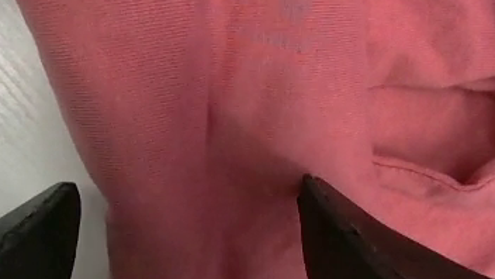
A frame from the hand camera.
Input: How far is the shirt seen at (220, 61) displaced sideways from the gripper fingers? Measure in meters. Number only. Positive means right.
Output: 0.008
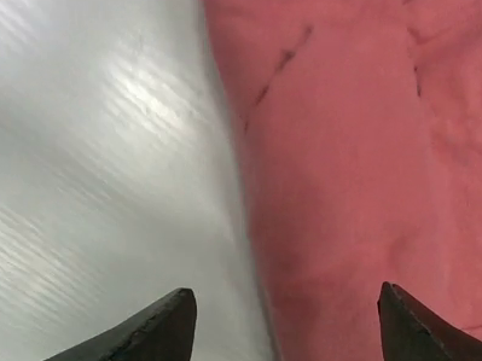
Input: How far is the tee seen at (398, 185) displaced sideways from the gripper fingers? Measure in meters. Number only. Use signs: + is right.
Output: 0.045
